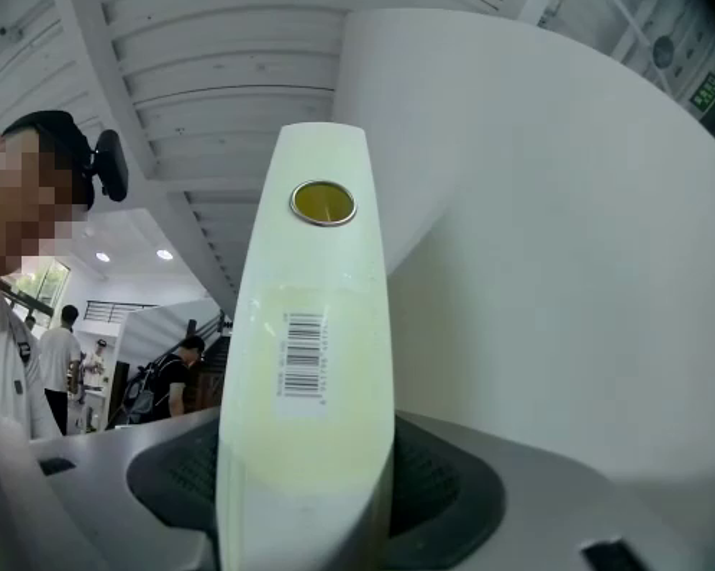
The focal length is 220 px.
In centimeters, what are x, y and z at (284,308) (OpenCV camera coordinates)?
(-3.2, 1.0, 9.0)

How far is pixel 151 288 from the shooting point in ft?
14.734

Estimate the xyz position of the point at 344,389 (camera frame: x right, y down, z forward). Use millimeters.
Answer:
(-4, 41, 81)

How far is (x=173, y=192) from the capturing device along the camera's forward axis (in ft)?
4.252

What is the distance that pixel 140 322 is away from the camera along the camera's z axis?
8.630ft

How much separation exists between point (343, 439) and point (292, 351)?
40 millimetres

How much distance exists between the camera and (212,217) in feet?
6.022

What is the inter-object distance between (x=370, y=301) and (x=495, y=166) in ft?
0.401

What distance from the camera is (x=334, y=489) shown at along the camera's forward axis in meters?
0.063

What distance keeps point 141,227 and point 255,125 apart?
4.620 meters

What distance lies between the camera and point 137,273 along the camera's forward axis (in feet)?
14.693

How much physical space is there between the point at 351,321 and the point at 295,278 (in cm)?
3.2

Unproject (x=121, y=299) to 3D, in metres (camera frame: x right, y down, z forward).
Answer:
(-6.569, 0.273, 3.952)

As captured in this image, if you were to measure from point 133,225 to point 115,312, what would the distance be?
9.808ft

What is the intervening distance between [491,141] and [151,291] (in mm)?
7229

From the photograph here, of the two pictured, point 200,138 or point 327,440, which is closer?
point 327,440

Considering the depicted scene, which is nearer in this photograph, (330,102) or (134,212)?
(330,102)

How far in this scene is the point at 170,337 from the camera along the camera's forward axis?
3601 mm

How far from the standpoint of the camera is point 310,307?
9.2 centimetres

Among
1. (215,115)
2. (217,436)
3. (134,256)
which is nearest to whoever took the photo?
(217,436)

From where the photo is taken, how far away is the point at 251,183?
1.330 metres

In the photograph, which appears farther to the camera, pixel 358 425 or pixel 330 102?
pixel 330 102

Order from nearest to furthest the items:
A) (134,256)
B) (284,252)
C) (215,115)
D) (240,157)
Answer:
(284,252), (215,115), (240,157), (134,256)
